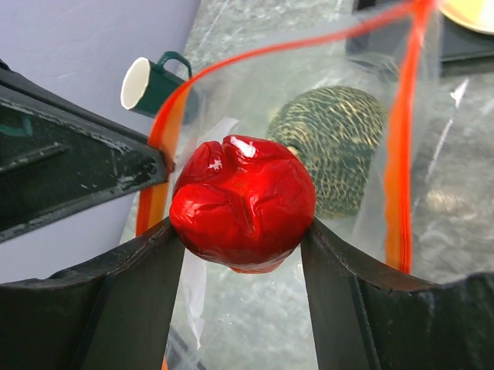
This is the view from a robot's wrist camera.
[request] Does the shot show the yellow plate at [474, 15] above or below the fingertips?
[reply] above
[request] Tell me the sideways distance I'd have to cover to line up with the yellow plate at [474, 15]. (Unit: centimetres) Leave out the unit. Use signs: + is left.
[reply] -20.1
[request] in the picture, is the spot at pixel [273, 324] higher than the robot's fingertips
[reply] no
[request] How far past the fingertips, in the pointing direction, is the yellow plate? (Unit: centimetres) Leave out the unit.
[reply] 20.7
